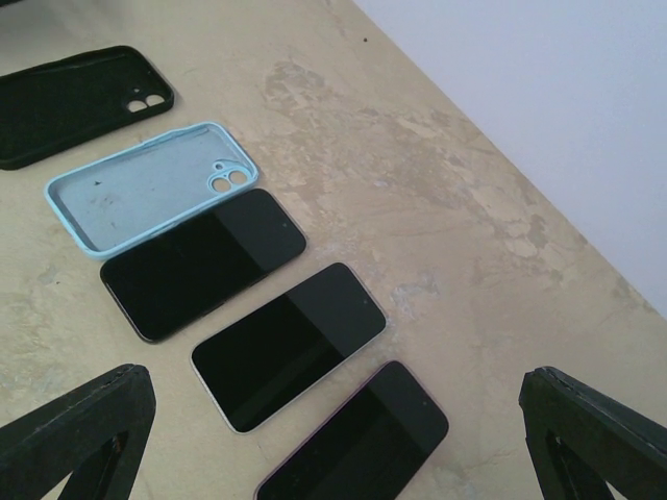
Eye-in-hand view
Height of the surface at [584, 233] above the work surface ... 0.0 cm
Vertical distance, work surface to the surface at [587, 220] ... 1.7 cm
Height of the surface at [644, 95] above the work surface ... 14.6 cm
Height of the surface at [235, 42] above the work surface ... 0.0 cm
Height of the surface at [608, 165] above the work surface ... 7.8 cm
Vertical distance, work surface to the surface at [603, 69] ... 13.9 cm
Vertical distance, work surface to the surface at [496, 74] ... 6.3 cm
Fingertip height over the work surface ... 21.1 cm
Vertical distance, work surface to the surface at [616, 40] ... 16.2 cm
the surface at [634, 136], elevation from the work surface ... 11.5 cm
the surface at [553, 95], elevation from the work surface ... 9.0 cm
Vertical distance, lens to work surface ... 30.6 cm
